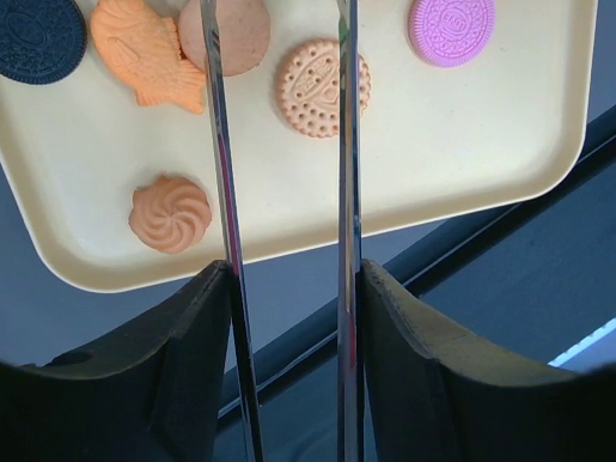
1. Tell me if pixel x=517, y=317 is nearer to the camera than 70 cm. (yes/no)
Yes
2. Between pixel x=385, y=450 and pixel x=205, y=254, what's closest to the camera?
Pixel x=385, y=450
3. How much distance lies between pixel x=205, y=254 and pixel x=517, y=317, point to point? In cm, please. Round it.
Around 22 cm
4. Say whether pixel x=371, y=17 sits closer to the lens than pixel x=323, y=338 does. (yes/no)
Yes
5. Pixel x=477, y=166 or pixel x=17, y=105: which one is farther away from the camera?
Pixel x=477, y=166
